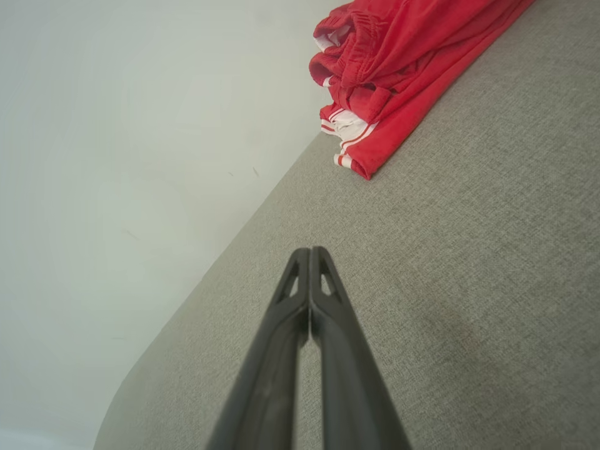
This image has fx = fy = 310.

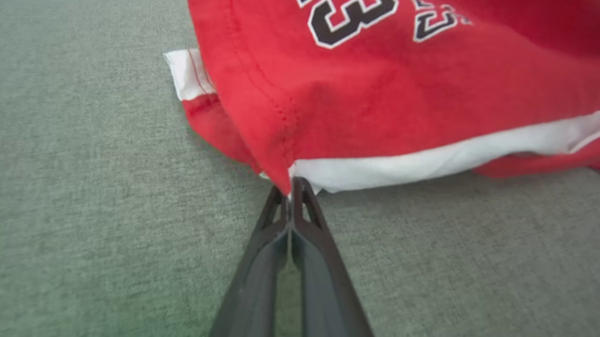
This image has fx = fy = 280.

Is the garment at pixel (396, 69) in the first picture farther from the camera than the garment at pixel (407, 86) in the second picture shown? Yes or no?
Yes

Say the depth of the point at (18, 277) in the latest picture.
0.079 m

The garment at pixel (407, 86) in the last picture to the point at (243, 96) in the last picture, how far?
0.057 m

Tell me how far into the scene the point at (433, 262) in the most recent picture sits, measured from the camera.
0.106 m

